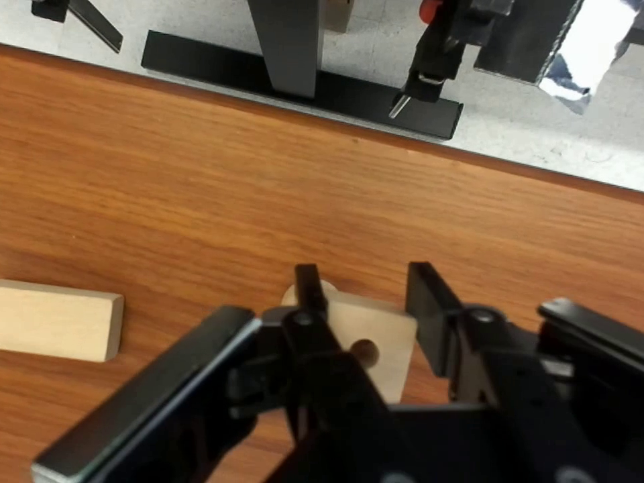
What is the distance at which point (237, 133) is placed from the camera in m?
0.219

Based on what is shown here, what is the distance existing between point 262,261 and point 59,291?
0.091 m

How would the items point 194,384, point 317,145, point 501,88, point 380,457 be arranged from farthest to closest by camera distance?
point 501,88
point 317,145
point 194,384
point 380,457

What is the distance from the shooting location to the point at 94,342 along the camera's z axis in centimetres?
20.9

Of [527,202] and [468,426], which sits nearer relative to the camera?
[468,426]

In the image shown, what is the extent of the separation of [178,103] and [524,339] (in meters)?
0.171

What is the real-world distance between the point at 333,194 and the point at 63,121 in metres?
0.128

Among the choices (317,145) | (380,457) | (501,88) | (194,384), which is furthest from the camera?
(501,88)

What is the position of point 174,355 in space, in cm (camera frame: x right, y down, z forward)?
(-3.2, 2.5, 10.5)

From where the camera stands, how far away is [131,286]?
223 millimetres

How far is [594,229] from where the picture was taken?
0.223 meters

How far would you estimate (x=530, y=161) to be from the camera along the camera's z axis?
0.989 m

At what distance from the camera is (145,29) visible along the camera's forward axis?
2.971 feet

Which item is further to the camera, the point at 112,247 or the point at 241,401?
the point at 112,247

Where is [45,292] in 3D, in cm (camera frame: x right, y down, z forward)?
(-12.1, 2.2, 20.8)

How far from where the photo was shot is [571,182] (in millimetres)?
225

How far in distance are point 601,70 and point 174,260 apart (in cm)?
22.4

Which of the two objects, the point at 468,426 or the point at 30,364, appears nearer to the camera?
the point at 468,426

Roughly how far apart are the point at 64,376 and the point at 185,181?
0.110m

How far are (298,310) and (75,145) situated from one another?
15.4 centimetres

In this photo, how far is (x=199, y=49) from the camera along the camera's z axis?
901 mm

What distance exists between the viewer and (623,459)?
0.102 m

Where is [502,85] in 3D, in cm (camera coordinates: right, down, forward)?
(34.2, -29.8, 96.9)
